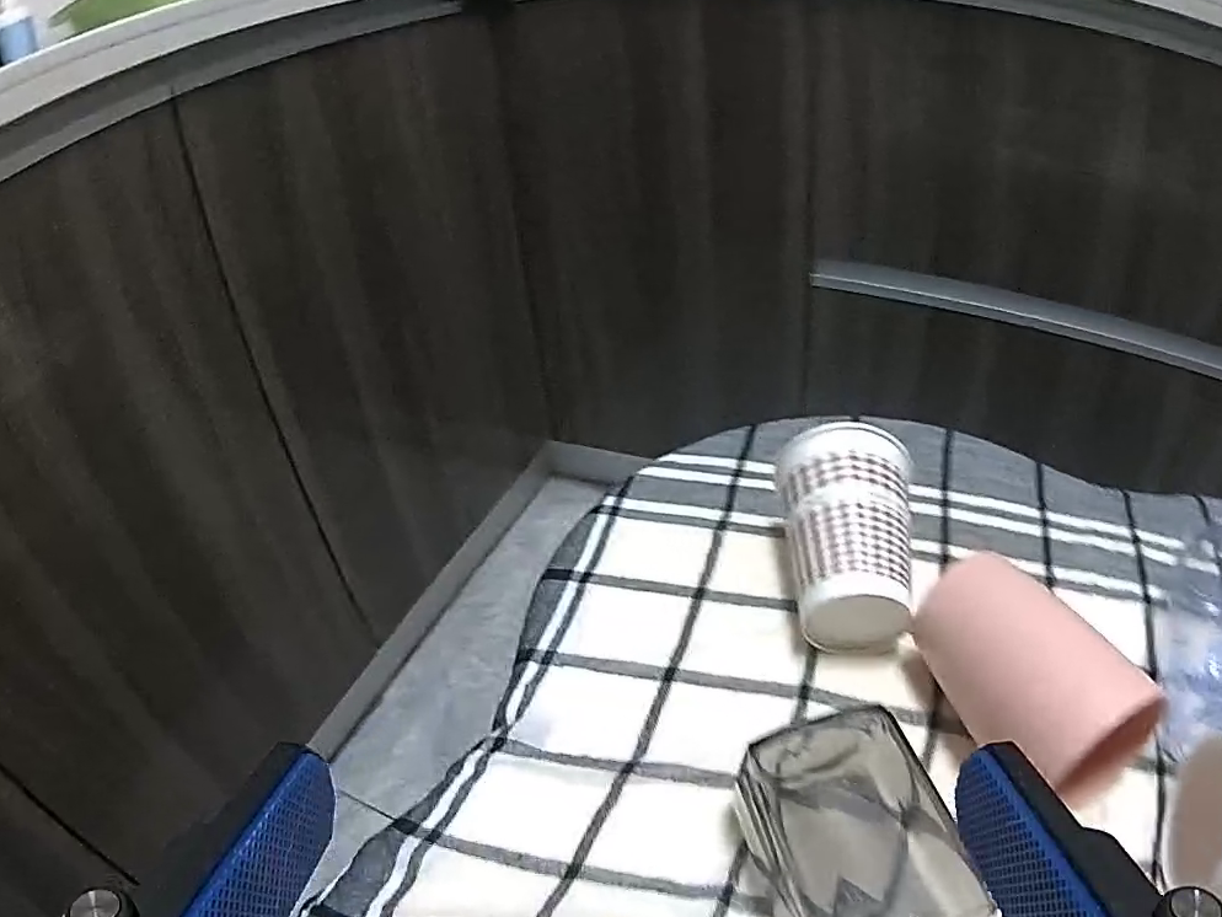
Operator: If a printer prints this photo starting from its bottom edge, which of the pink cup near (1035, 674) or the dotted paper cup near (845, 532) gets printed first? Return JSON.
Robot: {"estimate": "the pink cup"}
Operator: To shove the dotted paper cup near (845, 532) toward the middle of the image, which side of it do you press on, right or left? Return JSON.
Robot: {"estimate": "right"}
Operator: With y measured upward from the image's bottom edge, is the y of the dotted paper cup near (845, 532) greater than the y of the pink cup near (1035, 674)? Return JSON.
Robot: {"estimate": "yes"}
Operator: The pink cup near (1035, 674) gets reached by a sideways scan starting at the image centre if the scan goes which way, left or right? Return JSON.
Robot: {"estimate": "right"}
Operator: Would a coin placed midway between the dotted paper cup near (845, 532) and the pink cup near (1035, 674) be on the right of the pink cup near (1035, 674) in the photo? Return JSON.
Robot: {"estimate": "no"}
